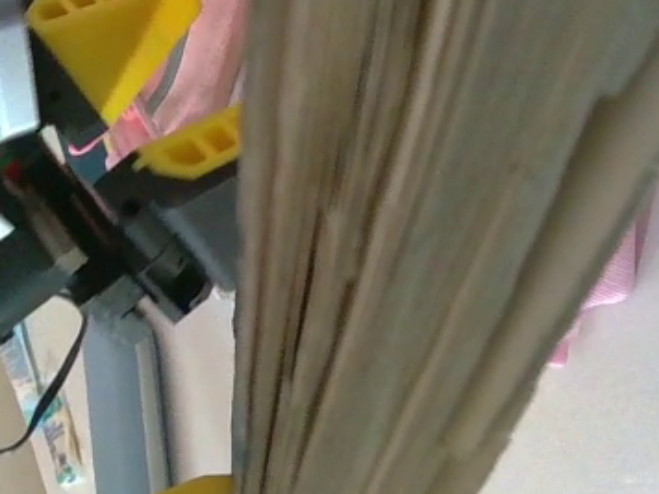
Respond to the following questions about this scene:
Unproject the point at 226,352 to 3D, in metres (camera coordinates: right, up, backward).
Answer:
(-0.066, -0.068, -0.461)

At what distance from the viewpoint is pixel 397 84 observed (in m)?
0.054

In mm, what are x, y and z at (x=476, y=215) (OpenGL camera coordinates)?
(11, 2, -56)

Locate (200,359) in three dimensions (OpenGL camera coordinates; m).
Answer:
(-0.088, -0.077, -0.488)

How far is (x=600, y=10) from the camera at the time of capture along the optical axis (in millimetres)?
52

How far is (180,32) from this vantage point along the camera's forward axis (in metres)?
0.273

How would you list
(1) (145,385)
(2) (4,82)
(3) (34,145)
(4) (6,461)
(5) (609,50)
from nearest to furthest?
(5) (609,50), (2) (4,82), (3) (34,145), (1) (145,385), (4) (6,461)

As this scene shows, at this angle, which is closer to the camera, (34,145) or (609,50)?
(609,50)

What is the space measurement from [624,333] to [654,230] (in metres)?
0.038

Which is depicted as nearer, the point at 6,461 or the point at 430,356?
the point at 430,356

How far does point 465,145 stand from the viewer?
54mm

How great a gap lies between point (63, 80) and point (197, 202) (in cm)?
8.5

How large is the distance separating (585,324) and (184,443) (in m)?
0.345

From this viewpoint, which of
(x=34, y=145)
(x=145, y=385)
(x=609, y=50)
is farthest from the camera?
(x=145, y=385)

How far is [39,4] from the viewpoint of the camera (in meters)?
0.240

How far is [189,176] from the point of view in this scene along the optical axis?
203 mm

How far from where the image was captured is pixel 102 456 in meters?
0.550

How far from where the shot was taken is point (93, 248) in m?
0.218

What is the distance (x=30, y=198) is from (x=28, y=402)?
2.166ft

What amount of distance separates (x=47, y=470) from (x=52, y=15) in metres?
0.679

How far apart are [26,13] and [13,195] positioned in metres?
0.070

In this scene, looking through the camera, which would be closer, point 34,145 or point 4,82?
point 4,82

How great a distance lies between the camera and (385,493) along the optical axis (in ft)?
0.197
